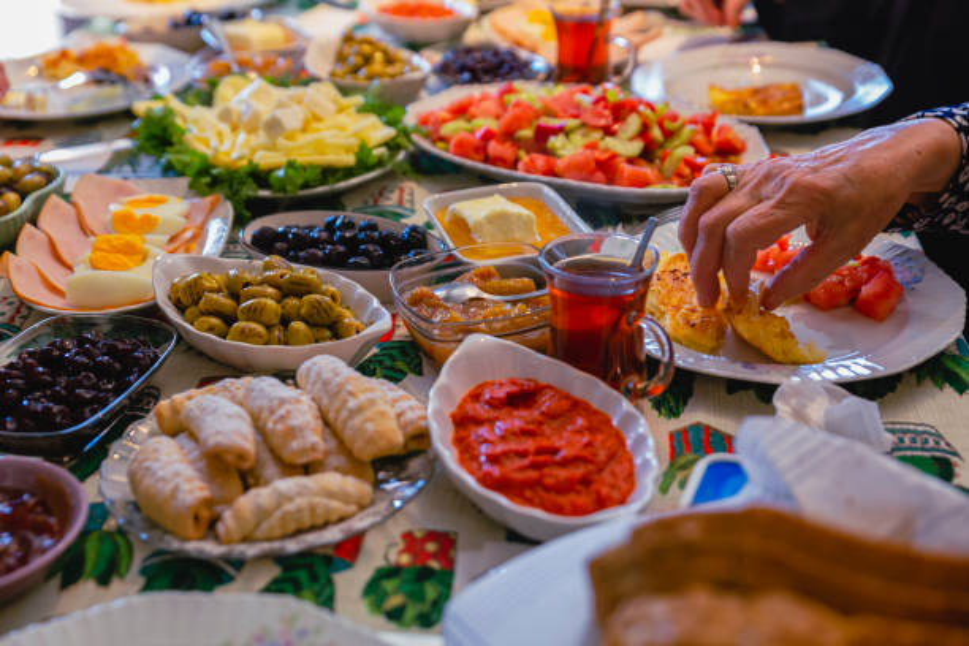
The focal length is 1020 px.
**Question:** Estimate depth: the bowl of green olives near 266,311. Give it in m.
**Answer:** 0.583 m.

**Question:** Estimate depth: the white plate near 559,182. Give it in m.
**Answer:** 0.783 m.

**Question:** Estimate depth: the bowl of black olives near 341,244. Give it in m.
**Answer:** 0.670 m.

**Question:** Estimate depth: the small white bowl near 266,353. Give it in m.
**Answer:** 0.575 m.

